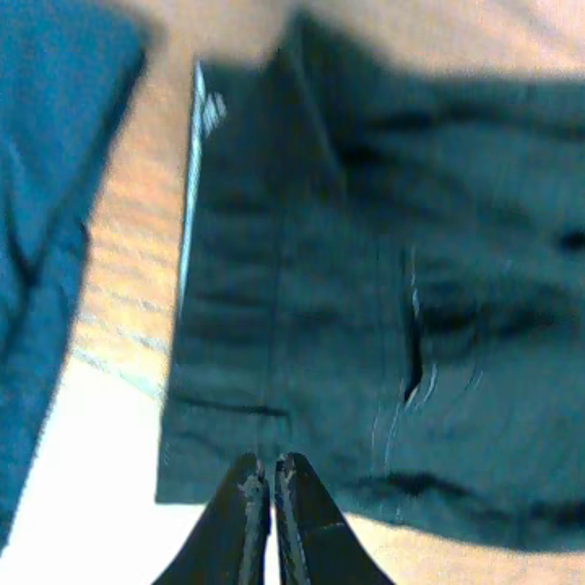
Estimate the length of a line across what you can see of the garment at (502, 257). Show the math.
Physical size ≈ 23.5 cm
Edge pixels: (465, 539), (526, 80)
Apparent size = √((526 − 465)² + (539 − 80)²) = 463 px
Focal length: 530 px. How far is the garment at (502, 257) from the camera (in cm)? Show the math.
Depth = focal length × physical size / apparent size = 530 × 23.5 / 463 = 26.9 cm
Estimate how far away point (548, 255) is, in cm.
26.9
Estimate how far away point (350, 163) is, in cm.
25.1
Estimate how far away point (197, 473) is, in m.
0.237
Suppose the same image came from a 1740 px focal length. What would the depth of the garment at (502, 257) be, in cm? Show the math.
Depth = focal length × physical size / apparent size = 1740 × 23.5 / 463 = 88.3 cm
